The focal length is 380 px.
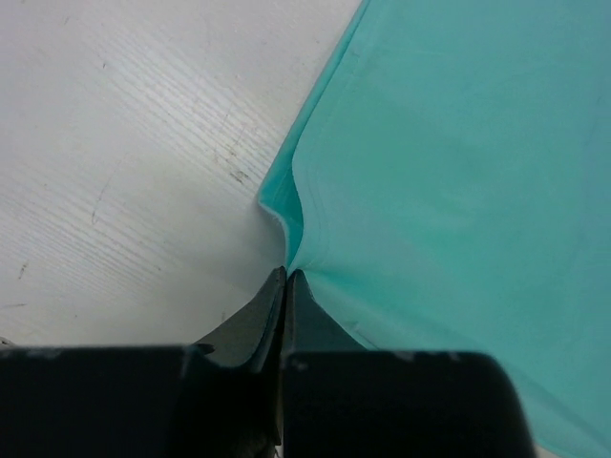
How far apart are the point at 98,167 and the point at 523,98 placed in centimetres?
26.0

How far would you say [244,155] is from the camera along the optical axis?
0.204 metres

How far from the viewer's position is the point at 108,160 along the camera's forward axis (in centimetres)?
18.6

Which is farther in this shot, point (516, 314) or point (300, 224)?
point (516, 314)

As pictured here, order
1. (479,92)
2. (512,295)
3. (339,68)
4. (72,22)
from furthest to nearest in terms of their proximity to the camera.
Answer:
(512,295) → (479,92) → (339,68) → (72,22)

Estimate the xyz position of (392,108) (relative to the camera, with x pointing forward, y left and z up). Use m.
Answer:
(0.222, -0.053, 0.074)

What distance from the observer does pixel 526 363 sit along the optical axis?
268mm

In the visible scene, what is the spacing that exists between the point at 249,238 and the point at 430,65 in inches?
5.87

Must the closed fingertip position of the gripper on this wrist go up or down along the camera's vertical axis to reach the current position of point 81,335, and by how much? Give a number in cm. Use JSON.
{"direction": "down", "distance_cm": 3.6}

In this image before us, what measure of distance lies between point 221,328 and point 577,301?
0.955 feet

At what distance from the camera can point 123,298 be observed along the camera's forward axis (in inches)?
7.71

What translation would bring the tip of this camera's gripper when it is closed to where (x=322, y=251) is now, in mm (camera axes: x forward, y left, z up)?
(66, -16, 7)

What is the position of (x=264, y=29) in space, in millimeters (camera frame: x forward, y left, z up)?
(199, 21, 109)

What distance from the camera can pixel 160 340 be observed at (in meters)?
0.203

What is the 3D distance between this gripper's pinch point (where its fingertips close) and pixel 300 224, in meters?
0.069

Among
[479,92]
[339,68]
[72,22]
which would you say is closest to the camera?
[72,22]

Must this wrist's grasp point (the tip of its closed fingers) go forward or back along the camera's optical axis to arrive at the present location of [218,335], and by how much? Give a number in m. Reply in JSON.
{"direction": "back", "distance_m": 0.067}

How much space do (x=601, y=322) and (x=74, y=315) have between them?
35.4 cm

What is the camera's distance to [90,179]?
0.607ft

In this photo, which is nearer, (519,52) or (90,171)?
(90,171)

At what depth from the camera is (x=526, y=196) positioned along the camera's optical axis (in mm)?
257

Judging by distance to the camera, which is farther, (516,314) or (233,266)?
(516,314)

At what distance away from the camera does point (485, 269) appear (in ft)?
0.840

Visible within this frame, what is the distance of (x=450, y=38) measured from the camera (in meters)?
0.224

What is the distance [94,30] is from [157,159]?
0.218 ft

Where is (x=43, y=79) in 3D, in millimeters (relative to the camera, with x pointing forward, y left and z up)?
(175, 123, 73)

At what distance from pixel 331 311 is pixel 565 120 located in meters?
0.208
